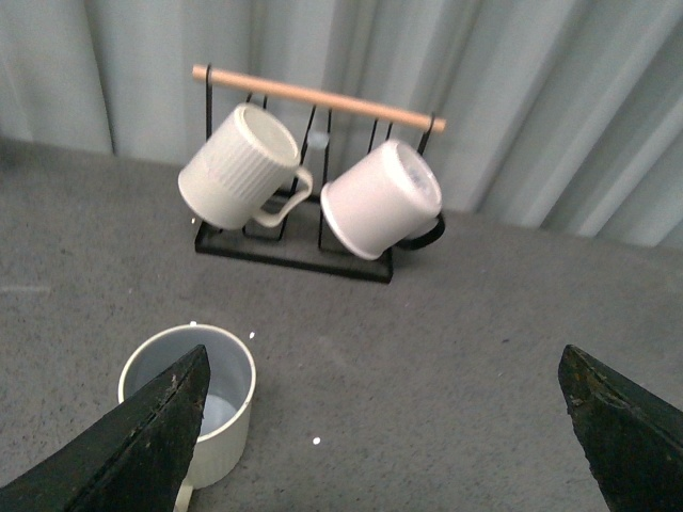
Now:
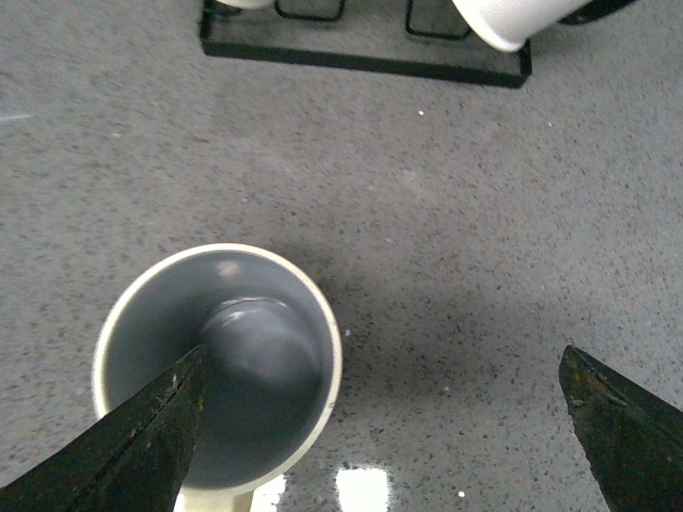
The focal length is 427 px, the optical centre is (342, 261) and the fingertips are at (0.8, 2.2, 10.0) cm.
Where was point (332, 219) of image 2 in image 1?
[263, 349]
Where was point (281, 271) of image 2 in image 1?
[235, 354]
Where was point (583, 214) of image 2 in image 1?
[427, 357]
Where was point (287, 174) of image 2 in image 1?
[237, 321]
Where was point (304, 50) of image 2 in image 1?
[256, 254]
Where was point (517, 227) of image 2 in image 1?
[384, 362]
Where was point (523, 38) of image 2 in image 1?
[379, 253]
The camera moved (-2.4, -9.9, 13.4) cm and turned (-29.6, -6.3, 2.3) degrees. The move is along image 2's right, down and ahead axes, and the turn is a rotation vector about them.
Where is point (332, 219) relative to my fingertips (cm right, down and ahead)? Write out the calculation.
In image 1: (263, 349)
Lens distortion: small
Without the rotation = (263, 349) rotated by (29.6, 6.3, -2.3) degrees = (309, 125)
Parallax in y = 125 - 219 = -94 px
Pixels from centre = 125 - 261 = -136 px
Depth = (focal length * move down - pixels from centre * move ahead) / parallax = (427 * (-9.9) - (-136) * 13.4) / (-94) = (-4227.3 - (-1822.4)) / (-94) = -2404.9 / (-94) = 25.6 cm
Right of the camera = (x - centre x) * depth / focal length = (332 - 342) * 25.6 / 427 = -0.6 cm
Down from the camera = (y - centre y) * depth / focal length = (219 - 261) * 25.6 / 427 = -2.5 cm
Offset = (right, down, depth) - fingertips = (-0.6, -2.5, 25.6) - (0.8, 2.2, 10.0) = (-1.4, -4.7, 15.6) cm
Would the fingertips close on that exact spot? no
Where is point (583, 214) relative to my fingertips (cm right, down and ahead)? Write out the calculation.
In image 1: (427, 357)
Lens distortion: small
Without the rotation = (427, 357) rotated by (29.6, 6.3, -2.3) degrees = (480, 126)
Parallax in x = 480 - 583 = -103 px
Pixels from centre = 480 - 342 = 138 px
Depth = (focal length * move right - pixels from centre * move ahead) / parallax = (427 * (-2.4) - 138 * 13.4) / (-103) = (-1024.8 - 1849.2) / (-103) = -2874 / (-103) = 27.9 cm
Right of the camera ~ 15.9 cm
Down from the camera ~ -3.1 cm
Offset = (right, down, depth) - fingertips = (15.9, -3.1, 27.9) - (0.8, 2.2, 10.0) = (15.1, -5.3, 17.9) cm
Would the fingertips close on that exact spot? no
